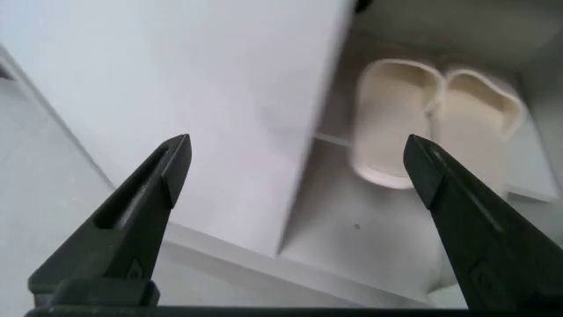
nearer of the spot at pixel <449, 196> and the spot at pixel <19, 196> ... The spot at pixel <449, 196>
the spot at pixel <466, 270> camera distance ... 8.6 cm
the spot at pixel <439, 133> depth value ... 29.6 cm
the spot at pixel <465, 232> camera distance ... 8.6 cm
the spot at pixel <432, 292> camera range ... 42.1 cm
the spot at pixel <432, 292> ↔ the spot at pixel <439, 133> distance ... 26.3 cm
camera range to the spot at pixel <527, 49> ... 36.4 cm
